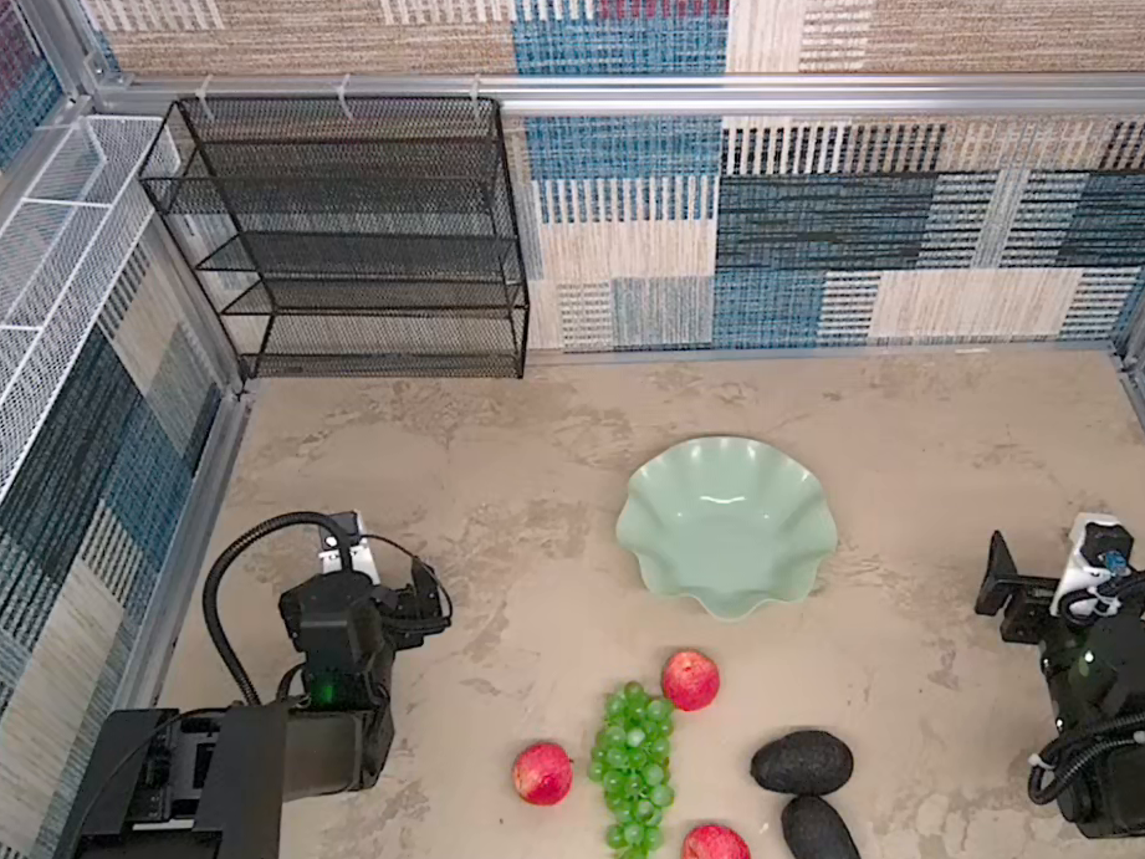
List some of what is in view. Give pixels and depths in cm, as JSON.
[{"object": "black wire shelf rack", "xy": [331, 238], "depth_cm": 112.9}, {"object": "green fake grape bunch", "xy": [633, 757], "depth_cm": 85.1}]
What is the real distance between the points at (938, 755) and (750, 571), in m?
0.26
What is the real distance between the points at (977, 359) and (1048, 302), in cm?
11.7
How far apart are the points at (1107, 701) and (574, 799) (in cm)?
46.2
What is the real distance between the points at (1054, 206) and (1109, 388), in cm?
25.0
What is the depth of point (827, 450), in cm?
115.8
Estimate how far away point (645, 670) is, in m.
0.95
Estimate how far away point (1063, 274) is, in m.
1.19
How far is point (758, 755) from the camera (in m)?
0.86
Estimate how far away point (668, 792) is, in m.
0.85
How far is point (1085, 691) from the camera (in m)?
0.73
